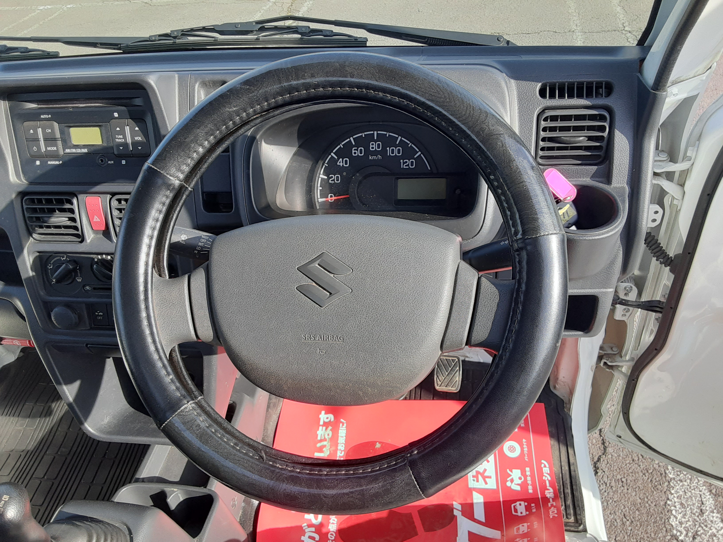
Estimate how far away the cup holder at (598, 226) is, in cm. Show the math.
Opposite edges: (594, 185), (572, 280)
Physical size ≈ 10.8 cm
Apparent size = √((594 − 572)² + (280 − 185)²) = 98 px
Focal length ≈ 560 px
Distance = focal length × physical size ÷ apparent size = 560 × 10.8 ÷ 98 = 61.7 cm
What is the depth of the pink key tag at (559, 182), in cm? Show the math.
Opposite edges: (543, 172), (572, 200)
Physical size ≈ 4.3 cm
Apparent size = √((572 − 543)² + (200 − 172)²) = 40 px
Distance = focal length × physical size ÷ apparent size = 560 × 4.3 ÷ 40 = 60.2 cm
